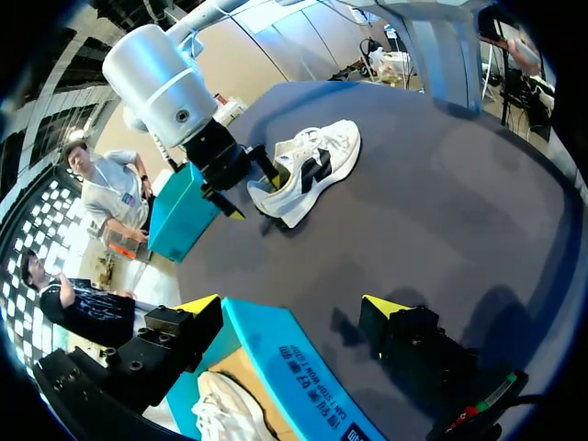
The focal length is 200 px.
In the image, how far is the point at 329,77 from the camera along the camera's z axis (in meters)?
2.089

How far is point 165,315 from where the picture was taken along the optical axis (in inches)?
2.62

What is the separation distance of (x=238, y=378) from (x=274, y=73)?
2607 millimetres

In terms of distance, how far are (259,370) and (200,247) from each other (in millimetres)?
510

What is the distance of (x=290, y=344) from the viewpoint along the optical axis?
0.239 metres

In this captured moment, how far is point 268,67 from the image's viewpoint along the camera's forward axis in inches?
67.74

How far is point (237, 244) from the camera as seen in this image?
19.20 inches

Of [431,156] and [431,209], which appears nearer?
[431,209]

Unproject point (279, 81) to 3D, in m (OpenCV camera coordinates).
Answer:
(-0.152, -1.749, 1.891)

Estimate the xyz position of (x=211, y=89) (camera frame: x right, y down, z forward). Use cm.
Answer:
(-93.4, -157.3, 171.0)

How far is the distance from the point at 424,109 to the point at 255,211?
527mm

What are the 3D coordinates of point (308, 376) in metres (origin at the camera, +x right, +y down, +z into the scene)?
(0.021, 0.196, 0.196)

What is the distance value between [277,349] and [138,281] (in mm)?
4757

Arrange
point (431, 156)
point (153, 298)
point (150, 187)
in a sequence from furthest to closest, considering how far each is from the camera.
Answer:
point (153, 298)
point (150, 187)
point (431, 156)

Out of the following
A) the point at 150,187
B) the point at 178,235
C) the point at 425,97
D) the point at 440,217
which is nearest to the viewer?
the point at 440,217

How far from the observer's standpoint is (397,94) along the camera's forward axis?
41.5cm

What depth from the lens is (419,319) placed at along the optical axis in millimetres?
62

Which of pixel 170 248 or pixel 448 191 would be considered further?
pixel 170 248

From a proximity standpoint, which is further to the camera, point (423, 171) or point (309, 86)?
point (309, 86)

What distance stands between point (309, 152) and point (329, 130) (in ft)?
0.236

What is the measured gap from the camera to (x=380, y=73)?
159.4cm

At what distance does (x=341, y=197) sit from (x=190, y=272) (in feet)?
1.694

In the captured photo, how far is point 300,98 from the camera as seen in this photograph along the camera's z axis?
68.7cm
